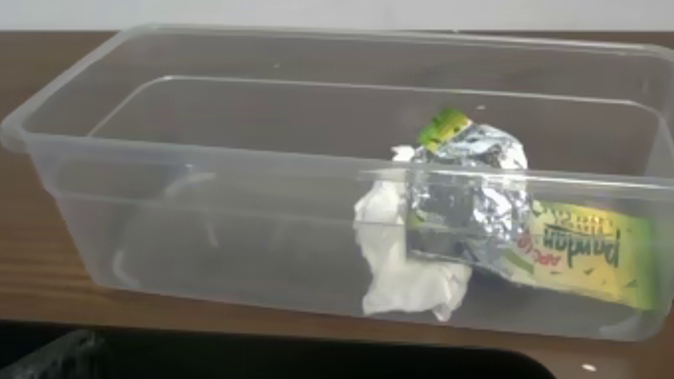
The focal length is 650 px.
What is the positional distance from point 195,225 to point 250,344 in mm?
69

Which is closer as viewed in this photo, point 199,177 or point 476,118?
point 199,177

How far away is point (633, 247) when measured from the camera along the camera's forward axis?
0.26 m

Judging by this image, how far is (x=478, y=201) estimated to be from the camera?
0.862 ft

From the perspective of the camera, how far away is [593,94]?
344 mm

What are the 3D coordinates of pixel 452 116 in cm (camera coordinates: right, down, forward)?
(5.6, -3.5, 30.5)

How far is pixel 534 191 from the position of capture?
0.822 ft

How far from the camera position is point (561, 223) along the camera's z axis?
0.847 ft

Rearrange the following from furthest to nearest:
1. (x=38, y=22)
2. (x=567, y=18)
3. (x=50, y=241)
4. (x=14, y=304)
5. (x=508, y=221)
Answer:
(x=38, y=22), (x=567, y=18), (x=50, y=241), (x=14, y=304), (x=508, y=221)

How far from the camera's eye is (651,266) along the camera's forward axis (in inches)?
10.36

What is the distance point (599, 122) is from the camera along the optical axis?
0.35 m

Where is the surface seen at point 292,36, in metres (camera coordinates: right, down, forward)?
(-0.025, -0.090, 0.378)

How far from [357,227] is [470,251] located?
0.168 feet

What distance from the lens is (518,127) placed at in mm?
371

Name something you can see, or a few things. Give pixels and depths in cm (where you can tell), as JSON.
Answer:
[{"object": "crumpled wrapper", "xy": [474, 201], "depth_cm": 26.3}, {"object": "black tray", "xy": [278, 374], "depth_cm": 27.7}, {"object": "clear tub", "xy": [219, 175]}]

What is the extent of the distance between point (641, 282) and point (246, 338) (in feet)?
0.56

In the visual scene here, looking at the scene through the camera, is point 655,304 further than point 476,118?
No

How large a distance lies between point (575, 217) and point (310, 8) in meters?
0.43
